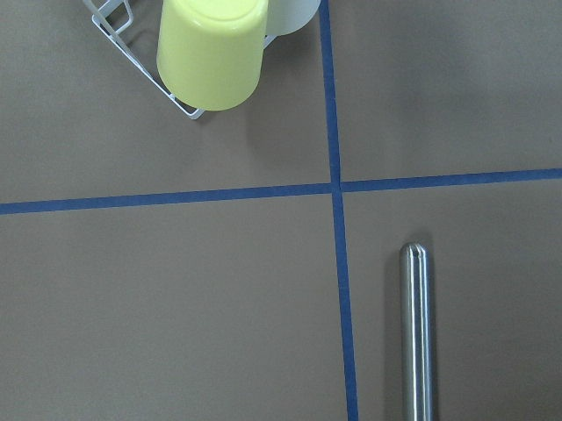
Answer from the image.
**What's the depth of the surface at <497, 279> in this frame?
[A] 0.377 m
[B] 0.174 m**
A

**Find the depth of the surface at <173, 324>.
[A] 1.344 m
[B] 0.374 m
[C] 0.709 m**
B

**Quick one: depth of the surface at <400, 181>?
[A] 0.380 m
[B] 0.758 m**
A

